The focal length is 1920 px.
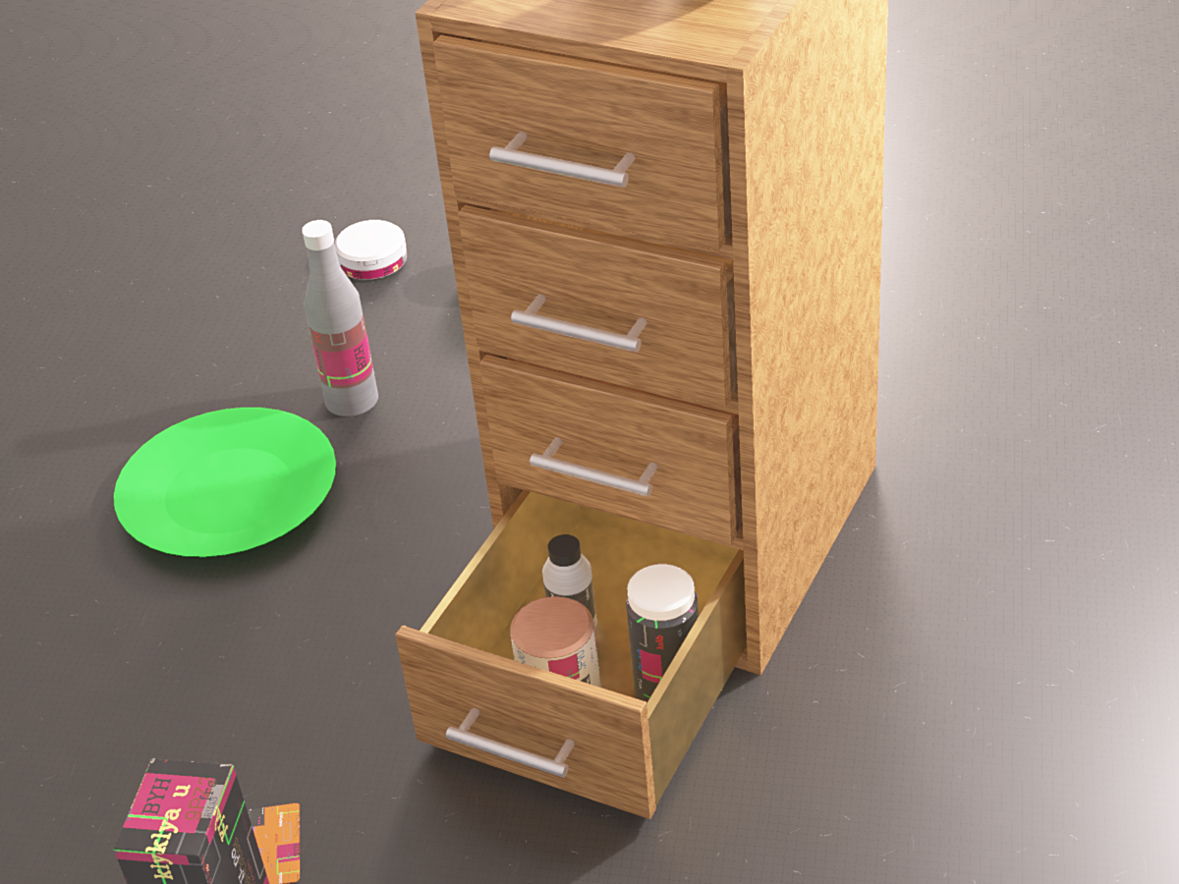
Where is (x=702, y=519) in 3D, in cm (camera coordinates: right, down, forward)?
(9.9, 6.7, 167.9)

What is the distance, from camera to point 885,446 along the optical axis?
2025mm

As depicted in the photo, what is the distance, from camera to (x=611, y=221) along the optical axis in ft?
4.953

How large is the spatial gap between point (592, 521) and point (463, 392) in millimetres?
282

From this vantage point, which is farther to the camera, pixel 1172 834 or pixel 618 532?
pixel 618 532

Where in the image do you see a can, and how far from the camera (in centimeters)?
(370,249), 231.4 centimeters

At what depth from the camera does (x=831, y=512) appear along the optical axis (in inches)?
74.33

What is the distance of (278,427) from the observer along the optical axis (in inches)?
82.87

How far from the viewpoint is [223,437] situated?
210.8 centimetres

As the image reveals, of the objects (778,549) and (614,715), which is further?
(778,549)

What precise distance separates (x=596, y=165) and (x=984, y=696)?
0.633 metres

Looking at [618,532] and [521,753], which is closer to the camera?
[521,753]

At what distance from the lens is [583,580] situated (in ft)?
5.849

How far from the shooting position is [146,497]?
2.040 m

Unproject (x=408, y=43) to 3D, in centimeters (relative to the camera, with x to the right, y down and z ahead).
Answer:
(-26.1, -57.3, 276.5)

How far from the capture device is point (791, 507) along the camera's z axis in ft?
5.760

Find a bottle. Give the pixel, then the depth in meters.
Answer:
(337,328), 2.055 meters

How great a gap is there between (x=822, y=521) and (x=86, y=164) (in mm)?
1236

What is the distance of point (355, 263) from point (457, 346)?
0.191 m
